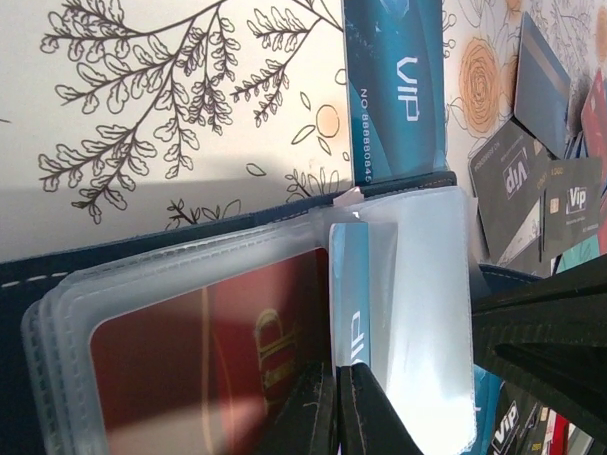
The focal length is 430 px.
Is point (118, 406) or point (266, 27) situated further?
point (266, 27)

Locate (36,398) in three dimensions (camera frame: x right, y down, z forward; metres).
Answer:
(-0.038, 0.024, 0.063)

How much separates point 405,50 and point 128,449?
0.129m

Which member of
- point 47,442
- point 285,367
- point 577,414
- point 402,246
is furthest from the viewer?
point 577,414

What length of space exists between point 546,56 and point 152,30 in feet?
0.731

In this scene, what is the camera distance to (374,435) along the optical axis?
60 millimetres

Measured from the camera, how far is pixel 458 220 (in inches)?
5.61

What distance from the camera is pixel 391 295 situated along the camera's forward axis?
0.385ft

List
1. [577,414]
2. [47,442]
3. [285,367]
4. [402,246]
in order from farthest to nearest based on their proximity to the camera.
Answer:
[577,414]
[402,246]
[285,367]
[47,442]

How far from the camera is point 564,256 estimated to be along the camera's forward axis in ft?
0.884

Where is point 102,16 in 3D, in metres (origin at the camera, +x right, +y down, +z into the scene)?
(-0.035, -0.037, 0.077)

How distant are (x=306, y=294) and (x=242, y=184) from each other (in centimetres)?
2.9

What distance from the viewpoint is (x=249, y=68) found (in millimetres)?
98

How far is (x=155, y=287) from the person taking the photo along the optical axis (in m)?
0.069

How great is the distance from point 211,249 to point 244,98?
0.129ft

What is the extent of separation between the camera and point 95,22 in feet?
0.249

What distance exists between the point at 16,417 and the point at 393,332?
0.086 metres

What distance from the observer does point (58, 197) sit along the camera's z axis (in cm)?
7.4

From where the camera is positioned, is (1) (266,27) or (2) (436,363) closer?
(1) (266,27)

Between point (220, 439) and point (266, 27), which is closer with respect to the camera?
point (220, 439)

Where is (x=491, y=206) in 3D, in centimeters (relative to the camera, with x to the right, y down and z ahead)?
(8.6, -1.0, 19.2)

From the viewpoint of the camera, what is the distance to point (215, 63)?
9.2cm

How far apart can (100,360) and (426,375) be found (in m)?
0.098
